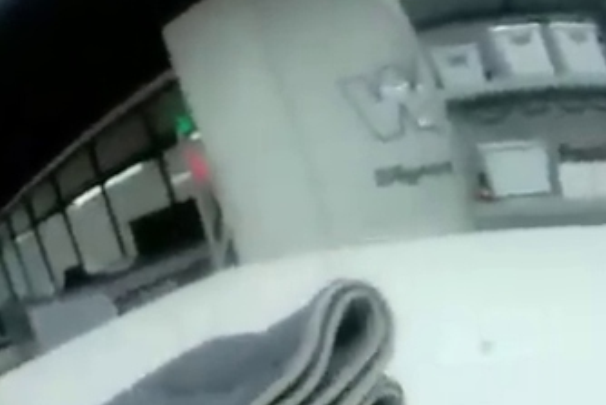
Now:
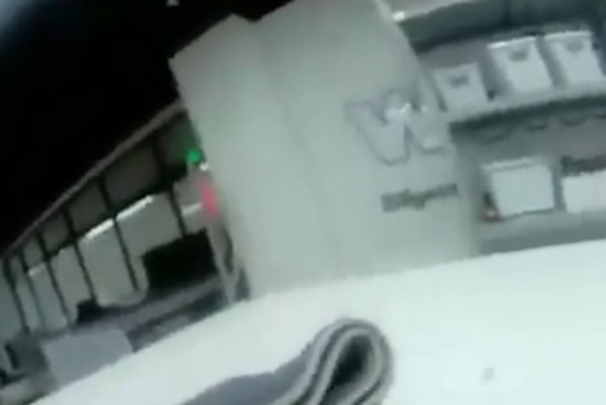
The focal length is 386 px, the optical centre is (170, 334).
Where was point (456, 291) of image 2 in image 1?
[449, 264]
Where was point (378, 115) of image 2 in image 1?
[373, 91]
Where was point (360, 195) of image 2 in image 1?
[352, 168]
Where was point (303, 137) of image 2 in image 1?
[297, 108]
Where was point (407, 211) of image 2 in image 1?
[400, 186]
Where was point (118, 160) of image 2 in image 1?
[108, 128]
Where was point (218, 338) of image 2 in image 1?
[206, 304]
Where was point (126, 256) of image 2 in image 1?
[114, 224]
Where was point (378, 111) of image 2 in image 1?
[373, 87]
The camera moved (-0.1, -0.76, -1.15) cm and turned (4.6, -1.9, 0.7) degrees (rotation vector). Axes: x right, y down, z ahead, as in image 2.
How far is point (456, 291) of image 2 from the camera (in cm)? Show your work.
Same point in image 1: (449, 264)
Lens distortion: too large to triangulate
Estimated depth ≈ 46.9 cm
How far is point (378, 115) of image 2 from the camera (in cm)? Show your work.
Same point in image 1: (373, 91)
Lens distortion: too large to triangulate
Estimated depth ≈ 188.9 cm
